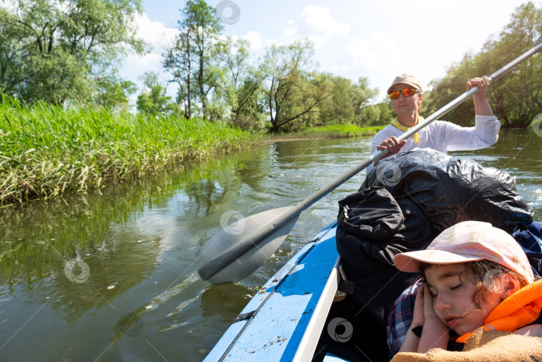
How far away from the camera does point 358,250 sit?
4.76 feet

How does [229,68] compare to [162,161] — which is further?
[229,68]

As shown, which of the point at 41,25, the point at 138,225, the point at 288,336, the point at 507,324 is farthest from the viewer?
the point at 41,25

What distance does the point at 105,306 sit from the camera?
2.32 meters

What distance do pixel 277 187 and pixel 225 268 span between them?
13.4 ft

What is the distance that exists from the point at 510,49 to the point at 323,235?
2725 centimetres

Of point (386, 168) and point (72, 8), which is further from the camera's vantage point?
point (72, 8)

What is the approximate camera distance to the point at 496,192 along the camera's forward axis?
4.81 ft

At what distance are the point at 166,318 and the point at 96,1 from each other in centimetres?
1752

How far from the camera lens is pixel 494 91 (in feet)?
70.3

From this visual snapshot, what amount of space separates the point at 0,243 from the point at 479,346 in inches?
183

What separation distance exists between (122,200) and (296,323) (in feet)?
15.4

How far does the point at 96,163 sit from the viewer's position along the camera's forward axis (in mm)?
5695

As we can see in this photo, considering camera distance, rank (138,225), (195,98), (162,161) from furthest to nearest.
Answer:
(195,98)
(162,161)
(138,225)

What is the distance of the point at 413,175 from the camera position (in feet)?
5.39

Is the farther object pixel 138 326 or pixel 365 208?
pixel 138 326

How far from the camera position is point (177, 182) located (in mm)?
6797

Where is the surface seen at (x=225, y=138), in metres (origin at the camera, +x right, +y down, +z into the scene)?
(-2.07, -1.92, 12.98)

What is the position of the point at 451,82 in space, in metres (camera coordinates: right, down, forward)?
(16.57, -9.01, 26.41)

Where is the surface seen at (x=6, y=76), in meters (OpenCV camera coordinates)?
(-11.79, -4.64, 12.80)

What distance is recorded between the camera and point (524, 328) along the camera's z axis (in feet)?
2.56

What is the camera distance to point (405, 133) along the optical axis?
2580mm

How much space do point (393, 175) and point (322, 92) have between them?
1180 inches
